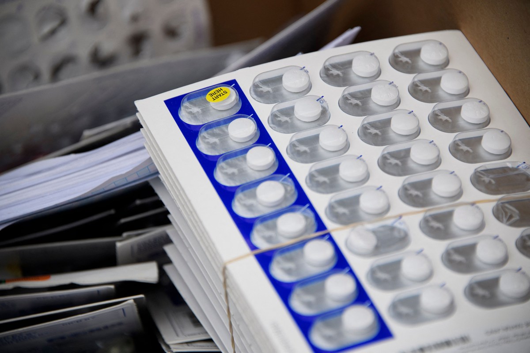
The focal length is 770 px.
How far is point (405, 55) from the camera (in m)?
0.26
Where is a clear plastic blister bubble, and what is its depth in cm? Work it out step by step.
Pixel: (323, 293)
Opposite edges: (289, 304), (356, 283)
Size in pixels = √((356 - 289)² + (304 - 283)²) = 70 px
Actual size ≈ 1.9 cm
Depth = focal length × actual size / size in pixels = 770 × 1.9 / 70 = 20.9 cm
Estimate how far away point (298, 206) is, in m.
0.22
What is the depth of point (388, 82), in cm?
24.9
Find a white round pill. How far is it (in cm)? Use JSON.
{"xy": [340, 287], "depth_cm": 20.6}
